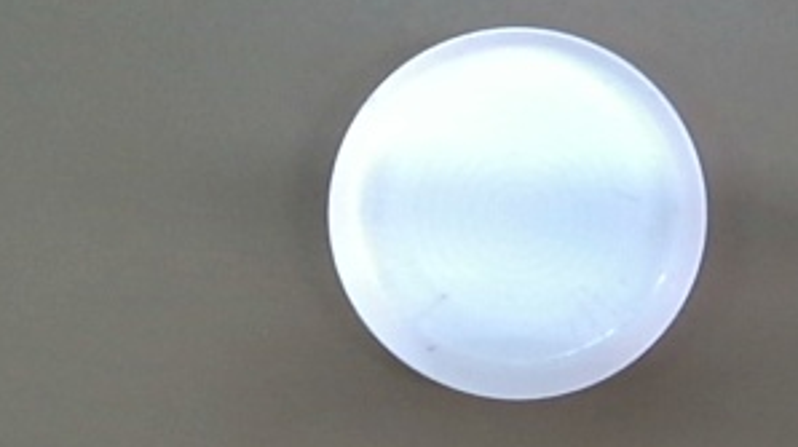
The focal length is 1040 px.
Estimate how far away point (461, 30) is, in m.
0.504
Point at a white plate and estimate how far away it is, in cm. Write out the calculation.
Position in the image: (515, 194)
Endpoints: (330, 212), (705, 212)
Size in the image = 705 − 330 = 375 px
Real size ≈ 18.3 cm
Distance from the camera = focal length × real size / size in the image = 1040 × 18.3 / 375 = 50.8 cm
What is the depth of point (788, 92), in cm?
50.4
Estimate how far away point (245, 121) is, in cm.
51.7
